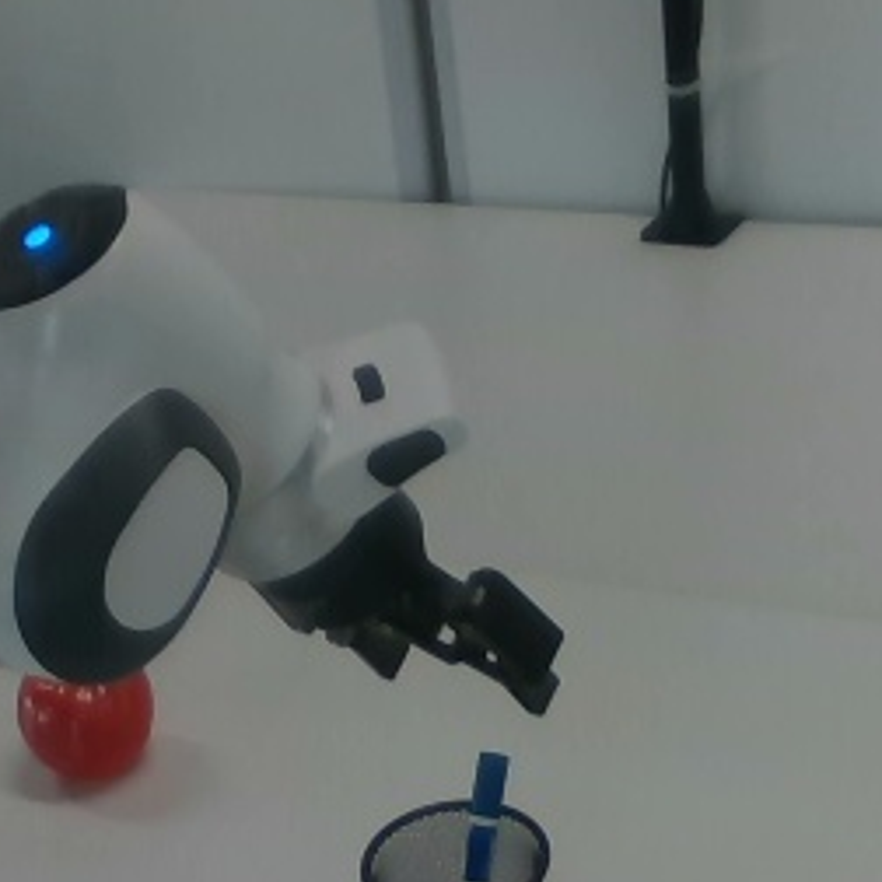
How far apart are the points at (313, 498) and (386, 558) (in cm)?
6.3
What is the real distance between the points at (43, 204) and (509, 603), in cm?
26.8
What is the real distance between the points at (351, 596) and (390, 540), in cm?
2.9
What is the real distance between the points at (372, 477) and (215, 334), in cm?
10.1
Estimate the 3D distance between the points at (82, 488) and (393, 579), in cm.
19.3
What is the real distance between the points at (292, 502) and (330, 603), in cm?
7.1
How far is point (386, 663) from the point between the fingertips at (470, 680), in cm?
4.6
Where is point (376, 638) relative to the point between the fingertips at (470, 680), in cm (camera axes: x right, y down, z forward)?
-4.6, -2.0, 0.9
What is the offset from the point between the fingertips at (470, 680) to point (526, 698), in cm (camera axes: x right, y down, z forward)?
2.4, 0.8, -4.7
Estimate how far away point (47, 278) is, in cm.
75.1
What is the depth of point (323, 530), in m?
0.864
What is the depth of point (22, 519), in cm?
75.0
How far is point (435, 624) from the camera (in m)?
0.940
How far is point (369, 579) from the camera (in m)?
0.902
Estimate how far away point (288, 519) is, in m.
0.852
